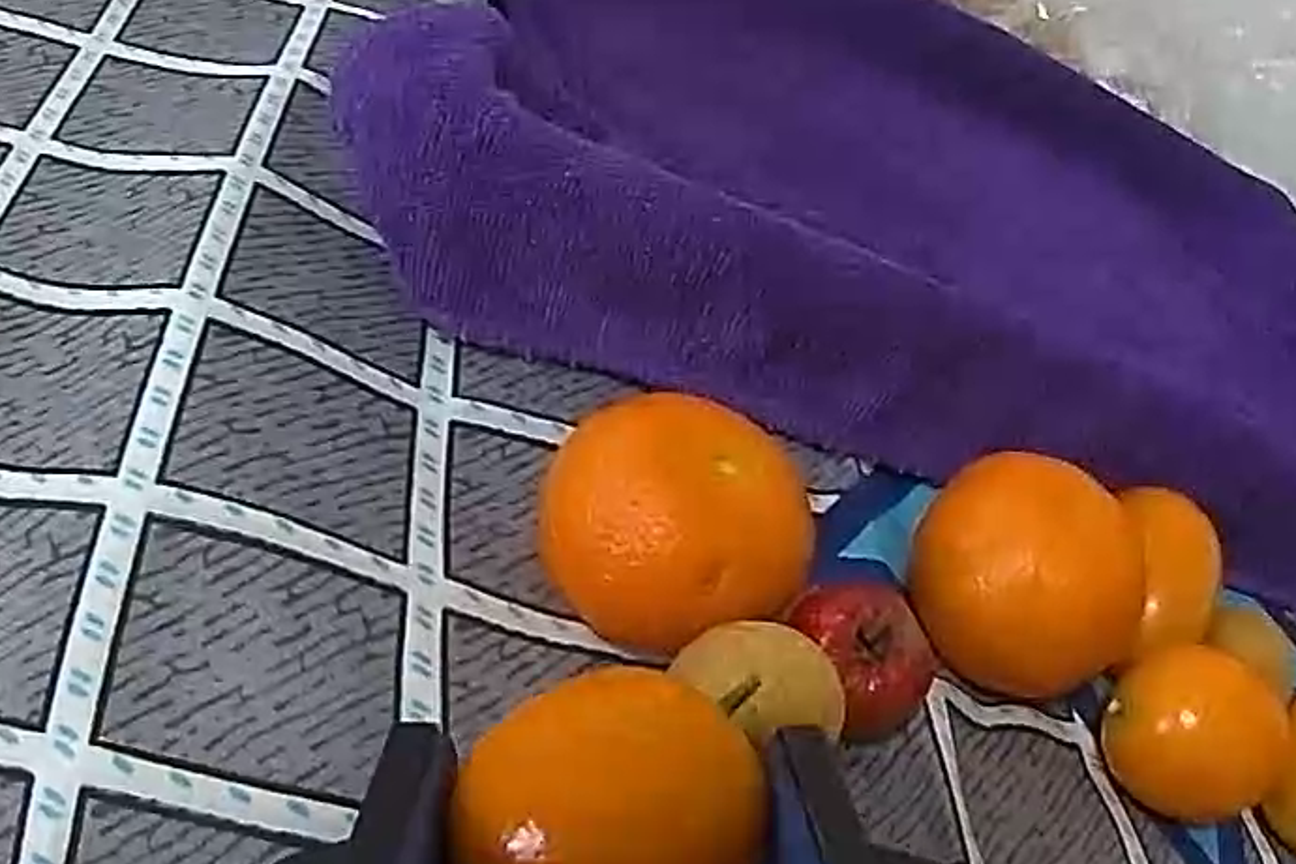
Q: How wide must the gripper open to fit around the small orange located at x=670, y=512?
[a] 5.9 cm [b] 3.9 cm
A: [b]
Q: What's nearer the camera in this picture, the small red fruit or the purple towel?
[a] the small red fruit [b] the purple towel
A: [a]
